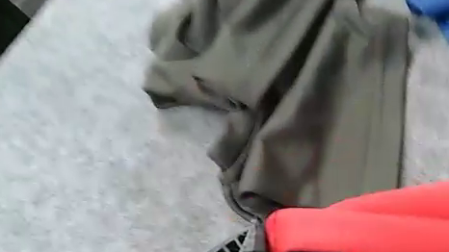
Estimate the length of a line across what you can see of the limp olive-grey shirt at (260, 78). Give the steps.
Physical size: about 14.7 cm
Endpoints: (145, 78), (407, 78)
Apparent size = 407 - 145 = 262 px
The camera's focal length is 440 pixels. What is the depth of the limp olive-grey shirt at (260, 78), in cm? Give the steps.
Depth = focal length * physical size / apparent size = 440 * 14.7 / 262 = 24.7 cm
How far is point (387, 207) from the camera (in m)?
0.134
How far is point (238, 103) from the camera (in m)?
0.232
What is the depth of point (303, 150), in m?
0.226
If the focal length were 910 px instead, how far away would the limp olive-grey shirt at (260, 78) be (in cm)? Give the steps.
Depth = focal length * physical size / apparent size = 910 * 14.7 / 262 = 51.1 cm
